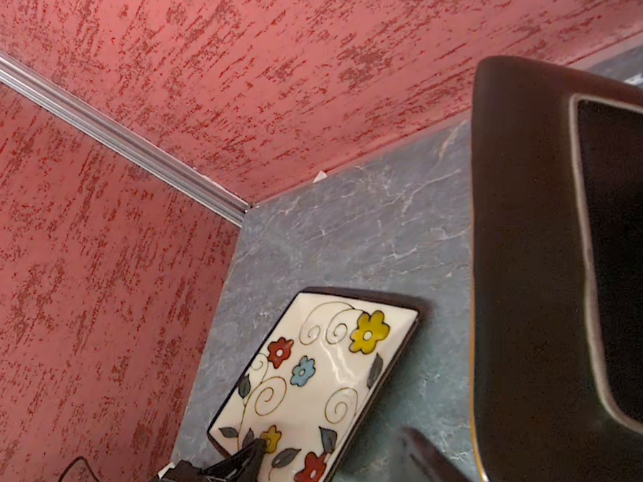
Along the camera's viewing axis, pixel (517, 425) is 0.19 meters out.
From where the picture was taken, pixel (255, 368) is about 0.61 meters away.
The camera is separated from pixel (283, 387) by 0.57 meters.
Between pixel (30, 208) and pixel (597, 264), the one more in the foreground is pixel (597, 264).
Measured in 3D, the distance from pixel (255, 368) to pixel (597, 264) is 0.46 meters.
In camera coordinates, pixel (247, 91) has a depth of 0.65 meters.
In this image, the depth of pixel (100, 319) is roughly 0.75 meters.
